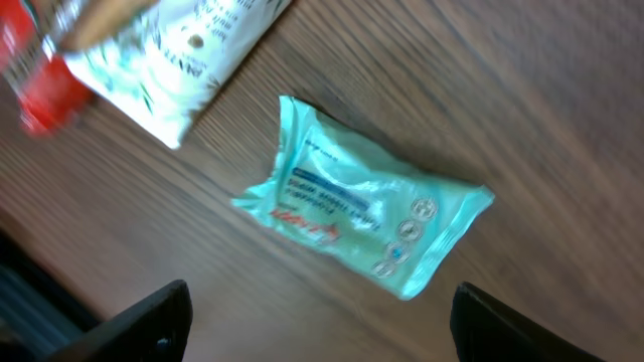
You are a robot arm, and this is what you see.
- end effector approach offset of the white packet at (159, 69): 11.4 cm
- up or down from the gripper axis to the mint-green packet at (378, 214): down
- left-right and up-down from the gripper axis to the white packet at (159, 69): left 8.8 cm, up 5.2 cm
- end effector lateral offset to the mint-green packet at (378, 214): right 3.4 cm
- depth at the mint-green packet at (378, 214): 18.6 cm
